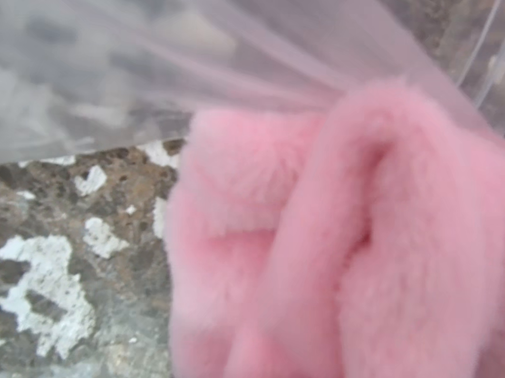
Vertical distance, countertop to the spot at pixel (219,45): 0.0 inches
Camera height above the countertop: 4.1 inches
